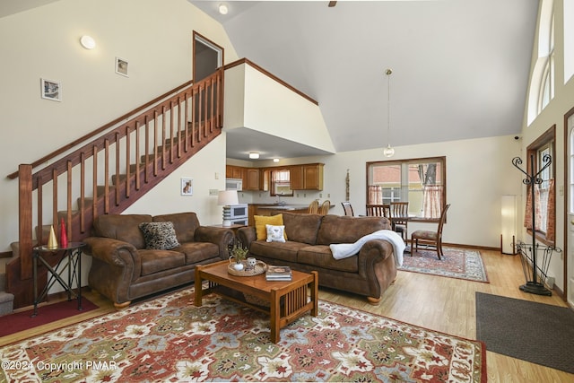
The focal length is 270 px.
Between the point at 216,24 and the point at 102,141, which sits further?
the point at 216,24

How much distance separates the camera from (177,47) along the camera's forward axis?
17.4 feet

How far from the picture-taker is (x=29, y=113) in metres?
3.55

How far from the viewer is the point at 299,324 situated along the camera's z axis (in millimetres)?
2482

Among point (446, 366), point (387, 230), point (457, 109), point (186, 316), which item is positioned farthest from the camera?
point (457, 109)

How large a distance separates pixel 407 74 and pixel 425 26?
2.87 feet

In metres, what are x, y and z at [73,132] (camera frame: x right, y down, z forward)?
(-3.11, -0.86, 3.96)

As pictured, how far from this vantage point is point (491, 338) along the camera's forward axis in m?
2.26

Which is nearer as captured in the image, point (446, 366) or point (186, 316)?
point (446, 366)

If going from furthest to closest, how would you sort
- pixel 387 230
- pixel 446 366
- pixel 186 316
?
pixel 387 230 → pixel 186 316 → pixel 446 366

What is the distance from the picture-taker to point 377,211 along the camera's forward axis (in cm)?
522

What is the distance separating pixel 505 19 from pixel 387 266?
405cm

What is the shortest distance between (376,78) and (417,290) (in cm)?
405

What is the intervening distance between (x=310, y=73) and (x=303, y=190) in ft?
11.7

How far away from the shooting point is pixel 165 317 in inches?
103

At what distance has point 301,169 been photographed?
8070 millimetres

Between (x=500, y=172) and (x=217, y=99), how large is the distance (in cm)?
586

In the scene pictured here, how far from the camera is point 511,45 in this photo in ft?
13.9

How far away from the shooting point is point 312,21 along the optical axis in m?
5.06

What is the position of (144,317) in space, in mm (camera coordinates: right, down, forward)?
(-1359, 1200, 2604)

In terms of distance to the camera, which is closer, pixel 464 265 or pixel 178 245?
pixel 178 245

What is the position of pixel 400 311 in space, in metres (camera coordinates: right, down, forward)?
(1.17, 1.24, 2.80)

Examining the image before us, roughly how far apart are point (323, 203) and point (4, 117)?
6.53 m
